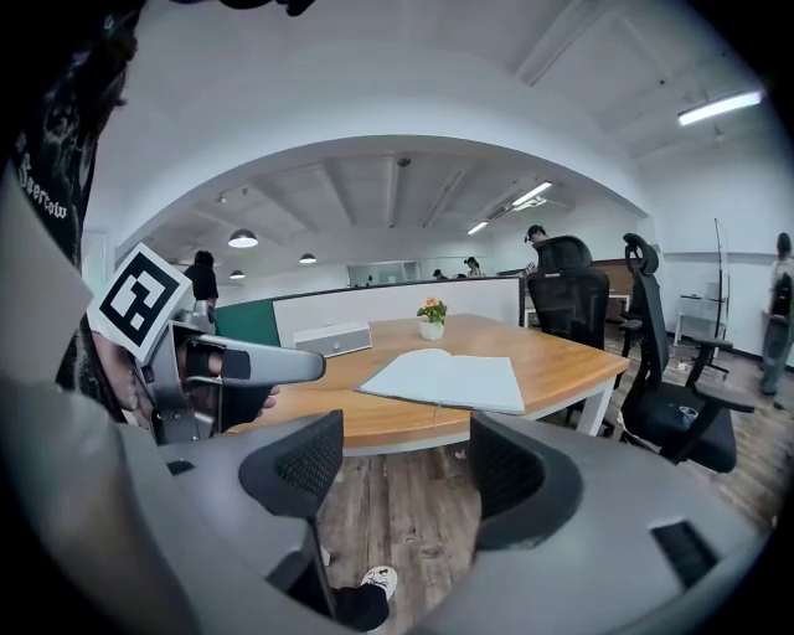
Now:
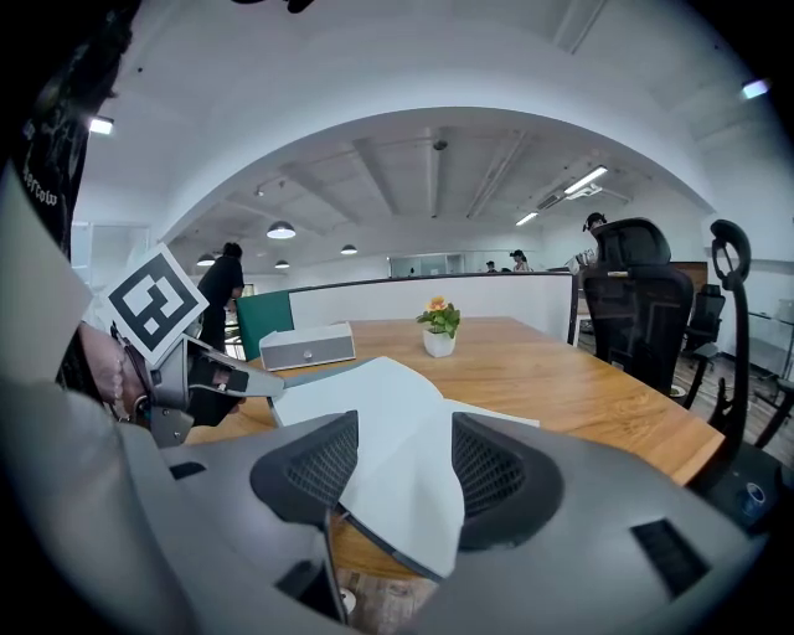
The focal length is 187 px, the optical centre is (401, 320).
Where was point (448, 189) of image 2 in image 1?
[406, 200]
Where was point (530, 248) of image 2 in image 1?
[481, 254]
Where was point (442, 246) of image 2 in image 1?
[398, 254]
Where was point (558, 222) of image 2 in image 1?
[507, 230]
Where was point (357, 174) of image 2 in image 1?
[320, 184]
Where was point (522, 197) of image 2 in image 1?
[474, 208]
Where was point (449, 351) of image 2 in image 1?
[440, 335]
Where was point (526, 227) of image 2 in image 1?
[477, 235]
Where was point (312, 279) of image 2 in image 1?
[270, 289]
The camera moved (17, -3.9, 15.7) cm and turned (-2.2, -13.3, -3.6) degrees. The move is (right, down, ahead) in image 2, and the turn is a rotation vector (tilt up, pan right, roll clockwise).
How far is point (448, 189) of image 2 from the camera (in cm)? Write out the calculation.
Match in image 1: (406, 200)
Lens distortion: too large to triangulate
Depth by eye ≈ 413.6 cm
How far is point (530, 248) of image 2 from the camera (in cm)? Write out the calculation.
Match in image 1: (481, 254)
Lens distortion: too large to triangulate
Depth by eye ≈ 503.6 cm
